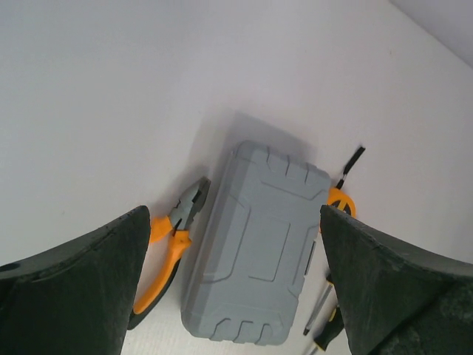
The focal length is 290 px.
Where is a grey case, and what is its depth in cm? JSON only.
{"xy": [245, 286], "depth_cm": 28.3}
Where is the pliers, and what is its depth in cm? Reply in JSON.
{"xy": [179, 220], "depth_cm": 28.8}
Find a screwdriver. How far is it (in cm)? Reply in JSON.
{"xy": [334, 325], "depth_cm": 37.1}
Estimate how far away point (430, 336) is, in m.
0.068
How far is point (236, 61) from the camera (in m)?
0.325
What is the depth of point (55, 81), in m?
0.256
